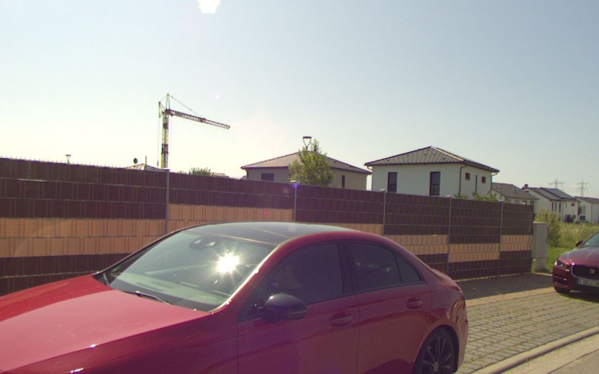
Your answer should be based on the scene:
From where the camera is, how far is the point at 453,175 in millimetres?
52960

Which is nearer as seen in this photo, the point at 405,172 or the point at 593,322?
the point at 593,322

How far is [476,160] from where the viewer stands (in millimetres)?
56463

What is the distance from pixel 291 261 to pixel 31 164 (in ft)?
11.0

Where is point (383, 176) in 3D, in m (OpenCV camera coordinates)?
(8.23, -0.98, 56.83)

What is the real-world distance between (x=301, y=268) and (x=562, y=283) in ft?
31.8

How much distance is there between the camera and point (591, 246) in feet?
39.5

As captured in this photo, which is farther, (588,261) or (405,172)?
(405,172)

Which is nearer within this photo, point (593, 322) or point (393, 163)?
point (593, 322)

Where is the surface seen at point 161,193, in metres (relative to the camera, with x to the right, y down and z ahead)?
(-1.77, 0.08, 7.00)

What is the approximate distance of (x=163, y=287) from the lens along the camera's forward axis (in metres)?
4.41

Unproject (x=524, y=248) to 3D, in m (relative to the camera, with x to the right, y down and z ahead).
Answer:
(5.99, 1.61, 15.43)

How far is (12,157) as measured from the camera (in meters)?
5.61

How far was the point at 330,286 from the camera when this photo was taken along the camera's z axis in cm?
412

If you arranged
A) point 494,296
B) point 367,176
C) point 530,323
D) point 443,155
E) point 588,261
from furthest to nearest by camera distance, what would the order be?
point 367,176
point 443,155
point 588,261
point 494,296
point 530,323

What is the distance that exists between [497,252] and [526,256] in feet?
5.46

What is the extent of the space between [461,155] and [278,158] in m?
20.3

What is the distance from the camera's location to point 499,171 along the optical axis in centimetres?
6112

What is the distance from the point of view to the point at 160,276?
174 inches

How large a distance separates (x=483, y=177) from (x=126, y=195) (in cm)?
5567

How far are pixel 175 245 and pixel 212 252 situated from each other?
17.2 inches

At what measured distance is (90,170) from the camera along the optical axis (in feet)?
20.6

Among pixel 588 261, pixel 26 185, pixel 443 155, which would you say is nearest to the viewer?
pixel 26 185
